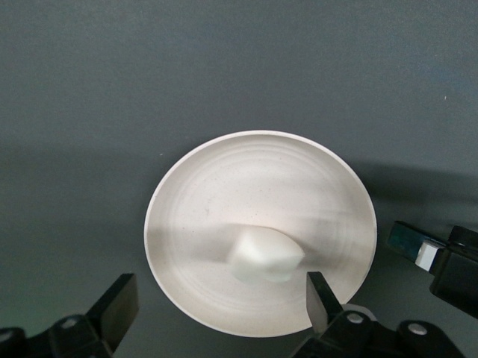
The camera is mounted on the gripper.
I need the approach-axis distance from the fingertips to the round cream plate at (271, 179).
Options: 16.0 centimetres | 27.0 centimetres | 5.6 centimetres | 9.5 centimetres
9.5 centimetres
how far left right up down to get on the round cream plate at (271, 179)
Options: 3.6 centimetres to the left / 5.7 centimetres up | 3.6 centimetres to the right / 5.7 centimetres down | 3.6 centimetres to the left / 5.7 centimetres down | 3.6 centimetres to the right / 5.7 centimetres up
3.6 centimetres to the right / 5.7 centimetres up
